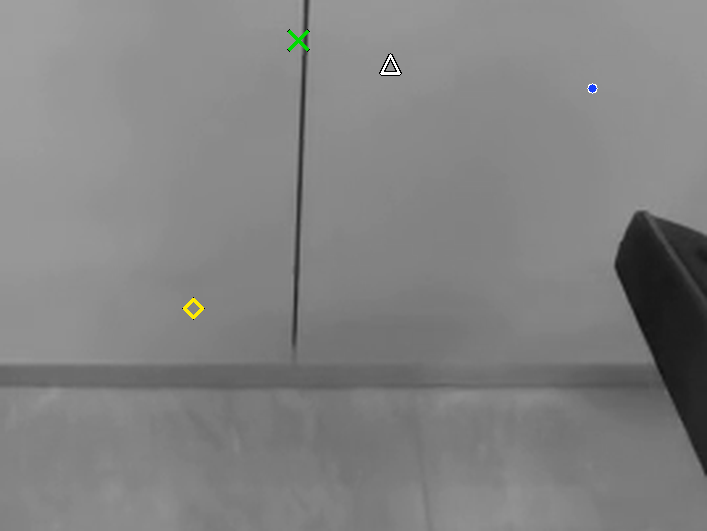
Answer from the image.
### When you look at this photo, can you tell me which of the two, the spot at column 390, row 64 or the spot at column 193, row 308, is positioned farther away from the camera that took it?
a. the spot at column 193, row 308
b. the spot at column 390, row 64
a

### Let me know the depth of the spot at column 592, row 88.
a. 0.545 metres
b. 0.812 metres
a

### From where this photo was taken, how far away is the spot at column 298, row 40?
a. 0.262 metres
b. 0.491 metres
b

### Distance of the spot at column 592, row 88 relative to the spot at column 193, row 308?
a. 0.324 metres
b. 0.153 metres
a

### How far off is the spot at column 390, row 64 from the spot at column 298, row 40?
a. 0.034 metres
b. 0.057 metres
b

